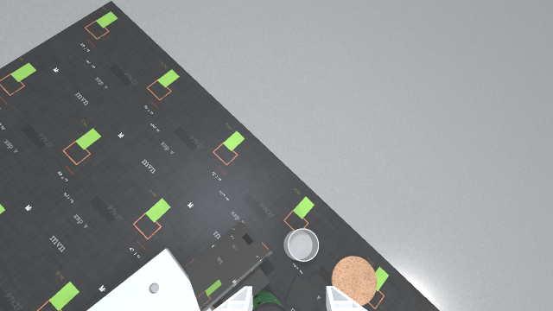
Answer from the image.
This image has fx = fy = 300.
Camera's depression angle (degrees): 71
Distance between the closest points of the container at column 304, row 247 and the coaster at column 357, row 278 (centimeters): 5.1
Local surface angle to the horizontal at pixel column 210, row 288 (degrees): 60
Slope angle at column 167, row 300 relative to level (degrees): 0
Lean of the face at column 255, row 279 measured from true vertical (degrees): 90
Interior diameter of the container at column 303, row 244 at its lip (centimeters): 5.2
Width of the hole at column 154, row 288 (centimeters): 1.6
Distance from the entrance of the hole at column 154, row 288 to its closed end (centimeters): 1.2
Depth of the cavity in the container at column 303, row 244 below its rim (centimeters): 3.8
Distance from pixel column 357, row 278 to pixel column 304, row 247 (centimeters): 11.3
